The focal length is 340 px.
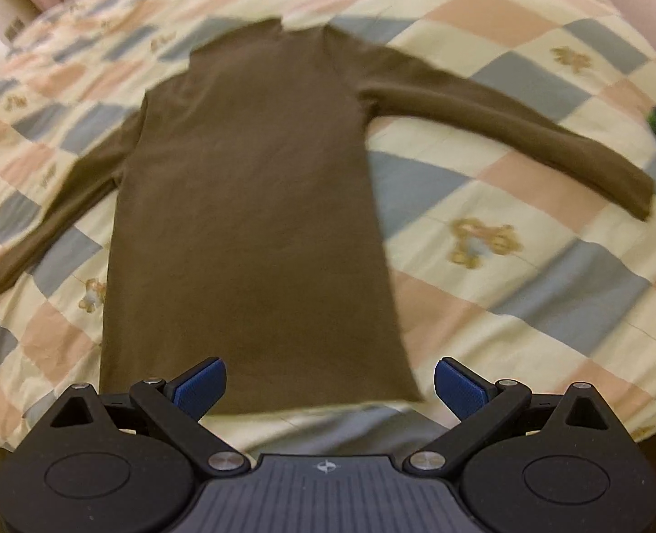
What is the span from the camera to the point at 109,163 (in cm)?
43.7

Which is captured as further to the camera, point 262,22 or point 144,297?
point 262,22

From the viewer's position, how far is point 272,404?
0.998 ft

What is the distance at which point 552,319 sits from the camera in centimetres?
28.1

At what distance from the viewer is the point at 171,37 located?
0.532 meters

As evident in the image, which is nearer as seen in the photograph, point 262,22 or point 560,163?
point 560,163

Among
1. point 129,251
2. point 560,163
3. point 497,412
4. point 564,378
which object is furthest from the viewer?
point 129,251

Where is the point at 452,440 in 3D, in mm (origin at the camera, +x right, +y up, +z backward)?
(27, -37, -62)

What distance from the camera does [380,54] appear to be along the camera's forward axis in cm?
39.7

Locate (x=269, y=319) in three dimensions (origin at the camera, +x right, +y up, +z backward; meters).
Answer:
(-0.057, -0.051, -0.326)

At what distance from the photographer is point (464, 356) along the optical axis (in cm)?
28.8

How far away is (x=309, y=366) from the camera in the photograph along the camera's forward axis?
1.015 ft

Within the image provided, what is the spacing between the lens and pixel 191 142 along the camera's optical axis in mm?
413

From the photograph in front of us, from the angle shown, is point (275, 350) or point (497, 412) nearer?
point (497, 412)

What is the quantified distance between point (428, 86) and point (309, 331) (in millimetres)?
329

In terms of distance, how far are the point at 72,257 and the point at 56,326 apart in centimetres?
10.7

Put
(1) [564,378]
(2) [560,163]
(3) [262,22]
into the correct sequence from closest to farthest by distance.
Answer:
1. (1) [564,378]
2. (2) [560,163]
3. (3) [262,22]

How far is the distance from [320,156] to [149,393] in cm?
32.8

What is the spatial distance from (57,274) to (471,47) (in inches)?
27.30

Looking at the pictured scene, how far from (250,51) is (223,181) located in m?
0.247

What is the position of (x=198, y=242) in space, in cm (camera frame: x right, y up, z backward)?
(-14.5, 2.8, -36.2)

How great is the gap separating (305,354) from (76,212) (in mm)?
432

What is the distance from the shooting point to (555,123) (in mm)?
335
